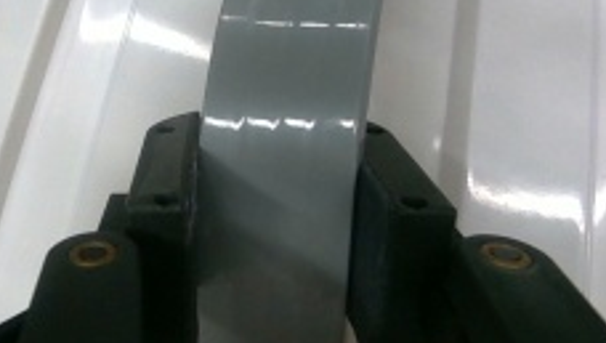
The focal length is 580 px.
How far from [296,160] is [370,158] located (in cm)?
1.2

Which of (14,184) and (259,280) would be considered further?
(14,184)

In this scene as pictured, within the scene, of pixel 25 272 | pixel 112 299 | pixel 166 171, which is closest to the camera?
pixel 112 299

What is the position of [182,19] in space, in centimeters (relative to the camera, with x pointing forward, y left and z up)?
(19.6, 4.2, 5.3)

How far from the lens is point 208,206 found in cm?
9.5

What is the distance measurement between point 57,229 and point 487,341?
14.6cm

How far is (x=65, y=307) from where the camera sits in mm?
62

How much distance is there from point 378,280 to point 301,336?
0.02m

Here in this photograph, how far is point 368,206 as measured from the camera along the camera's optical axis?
0.294ft

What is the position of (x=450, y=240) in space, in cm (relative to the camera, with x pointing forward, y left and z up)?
(8.3, -1.9, -0.9)

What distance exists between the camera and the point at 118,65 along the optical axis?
19.2 cm

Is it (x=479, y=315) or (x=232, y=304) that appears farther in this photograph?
(x=232, y=304)

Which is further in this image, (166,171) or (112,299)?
(166,171)

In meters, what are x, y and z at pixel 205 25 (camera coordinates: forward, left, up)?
(0.195, 0.034, 0.051)

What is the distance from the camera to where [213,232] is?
95 mm

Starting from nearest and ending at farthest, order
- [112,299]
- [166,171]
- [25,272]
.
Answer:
[112,299] < [166,171] < [25,272]

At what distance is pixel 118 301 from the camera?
64 millimetres

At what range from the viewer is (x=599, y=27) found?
20.1 centimetres

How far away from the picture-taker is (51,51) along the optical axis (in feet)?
0.63

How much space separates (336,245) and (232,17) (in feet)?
0.13

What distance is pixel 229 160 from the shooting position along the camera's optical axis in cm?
9.3

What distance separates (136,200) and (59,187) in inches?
4.63

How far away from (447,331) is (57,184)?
0.466 feet
